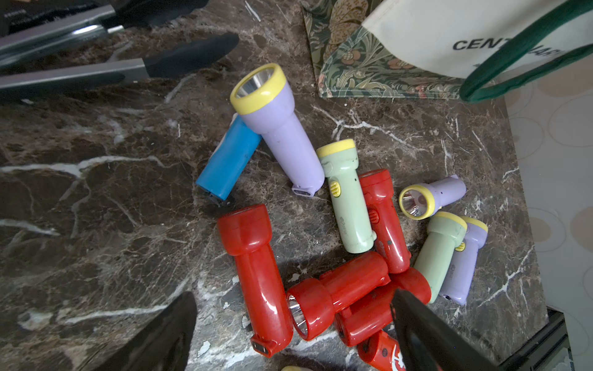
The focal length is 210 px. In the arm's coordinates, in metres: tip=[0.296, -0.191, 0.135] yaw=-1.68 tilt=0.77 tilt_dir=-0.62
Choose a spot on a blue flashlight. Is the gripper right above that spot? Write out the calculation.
Blue flashlight: pixel (229, 161)
Where the gripper would land: (248, 267)
Error right in the picture: about -0.020 m
Error up in the picture: about 0.085 m
Picture right, in the arm's axes = (cos(yaw), sin(yaw)) = (cos(-1.68), sin(-1.68)) = (-0.109, -0.994)
Picture up, in the arm's axes = (-sin(yaw), cos(yaw)) = (0.994, -0.109)
Move = error right * picture right + error up * picture up = -0.020 * (-0.109, -0.994) + 0.085 * (0.994, -0.109) = (0.087, 0.011) m
Goal = tip + move = (0.296, -0.191) + (0.087, 0.011) = (0.383, -0.180) m
Distance to move = sqrt(0.087^2 + 0.011^2) = 0.088 m
Lined up (within 0.02 m)? 0.088 >= 0.02, so no
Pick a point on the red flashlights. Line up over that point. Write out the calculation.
Red flashlights: pixel (257, 266)
Where the gripper would land: (248, 267)
Error right in the picture: about 0.007 m
Error up in the picture: about 0.002 m
Picture right, in the arm's axes = (cos(yaw), sin(yaw)) = (cos(-1.68), sin(-1.68)) = (-0.109, -0.994)
Picture up, in the arm's axes = (-sin(yaw), cos(yaw)) = (0.994, -0.109)
Move = error right * picture right + error up * picture up = 0.007 * (-0.109, -0.994) + 0.002 * (0.994, -0.109) = (0.001, -0.007) m
Goal = tip + move = (0.296, -0.191) + (0.001, -0.007) = (0.297, -0.198) m
Distance to move = sqrt(0.001^2 + (-0.007)^2) = 0.007 m
Lined up before moving (within 0.02 m)? 0.007 < 0.02, so yes
